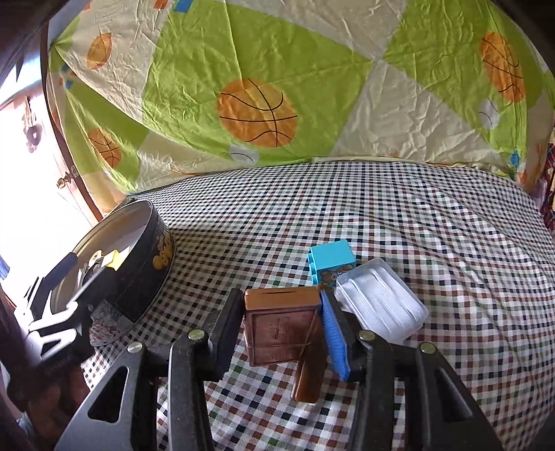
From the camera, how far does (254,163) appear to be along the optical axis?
1.521 ft

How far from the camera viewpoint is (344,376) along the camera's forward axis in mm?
63

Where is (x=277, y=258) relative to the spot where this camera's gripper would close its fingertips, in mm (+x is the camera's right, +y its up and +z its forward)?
(-4, 13, 119)

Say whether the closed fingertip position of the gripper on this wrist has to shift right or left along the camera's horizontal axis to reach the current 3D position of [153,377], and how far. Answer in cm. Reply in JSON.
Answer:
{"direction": "left", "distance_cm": 5.0}

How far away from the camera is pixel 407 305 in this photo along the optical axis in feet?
0.479

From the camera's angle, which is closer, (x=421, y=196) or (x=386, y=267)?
(x=386, y=267)

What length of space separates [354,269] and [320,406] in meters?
0.122

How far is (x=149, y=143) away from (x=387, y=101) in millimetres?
566

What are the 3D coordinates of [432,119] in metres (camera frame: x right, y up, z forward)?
(0.281, 0.221, 0.272)

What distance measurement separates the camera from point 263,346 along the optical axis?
11.3cm

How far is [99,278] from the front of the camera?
0.161m

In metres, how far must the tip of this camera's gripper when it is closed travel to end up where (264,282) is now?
0.098

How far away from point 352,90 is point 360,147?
0.117 meters

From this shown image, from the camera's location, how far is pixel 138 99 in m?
0.346

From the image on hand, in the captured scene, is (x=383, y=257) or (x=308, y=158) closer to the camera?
(x=383, y=257)

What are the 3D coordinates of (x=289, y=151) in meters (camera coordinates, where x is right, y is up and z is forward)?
(0.019, 0.180, 0.412)

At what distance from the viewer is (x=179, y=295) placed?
233mm

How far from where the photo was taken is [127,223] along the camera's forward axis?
1.185 feet

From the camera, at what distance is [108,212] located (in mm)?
638

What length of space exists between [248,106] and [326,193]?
225mm

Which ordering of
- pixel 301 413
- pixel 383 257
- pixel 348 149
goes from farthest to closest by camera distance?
pixel 348 149 > pixel 383 257 > pixel 301 413

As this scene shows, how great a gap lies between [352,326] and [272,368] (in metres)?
0.105

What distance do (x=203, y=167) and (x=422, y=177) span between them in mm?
492

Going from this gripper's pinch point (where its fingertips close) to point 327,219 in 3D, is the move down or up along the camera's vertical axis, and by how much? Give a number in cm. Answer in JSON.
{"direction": "up", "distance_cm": 6.3}

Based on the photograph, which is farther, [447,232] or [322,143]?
[322,143]

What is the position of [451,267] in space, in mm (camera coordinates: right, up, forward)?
(184, -31, 173)

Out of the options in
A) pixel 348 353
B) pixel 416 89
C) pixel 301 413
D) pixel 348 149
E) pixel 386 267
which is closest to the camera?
pixel 348 353
